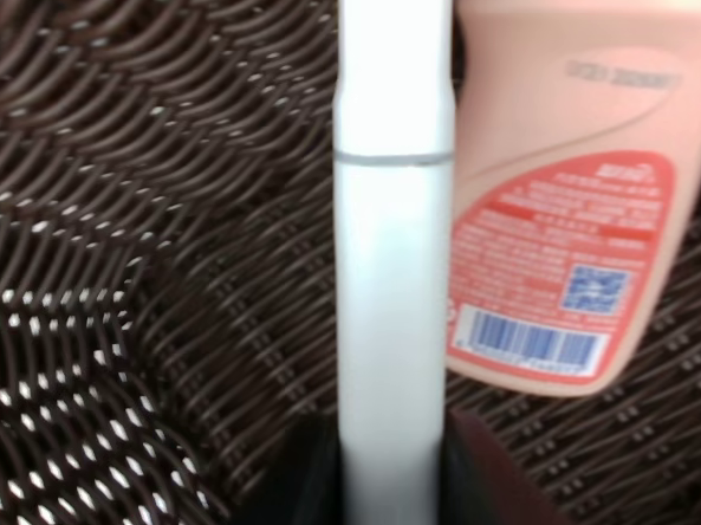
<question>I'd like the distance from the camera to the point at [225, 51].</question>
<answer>15.0 centimetres, roughly.</answer>
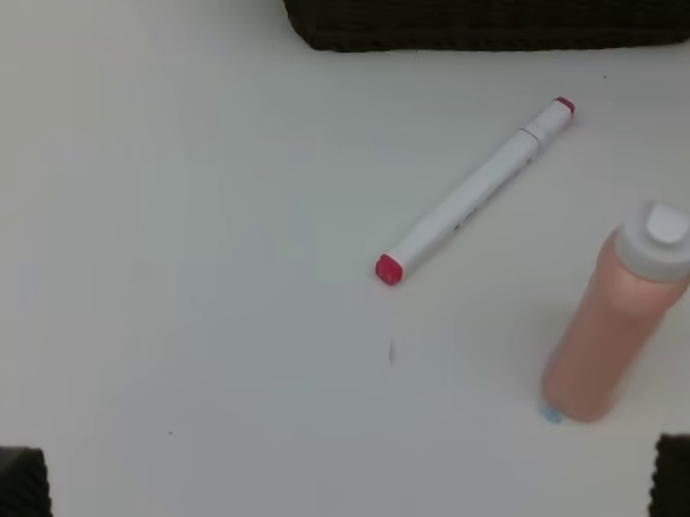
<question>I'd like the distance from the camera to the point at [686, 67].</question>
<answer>56.6 centimetres, roughly.</answer>
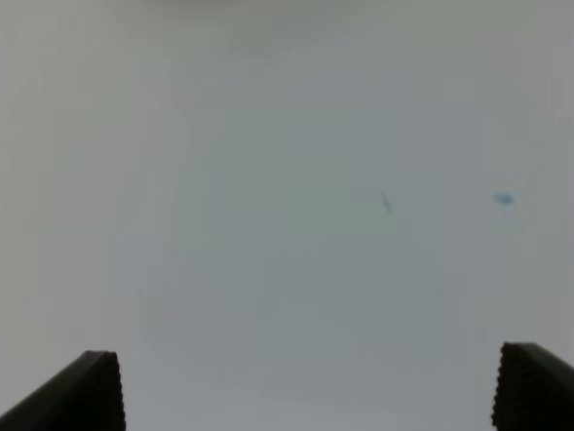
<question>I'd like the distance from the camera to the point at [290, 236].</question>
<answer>41.3 centimetres, roughly.</answer>
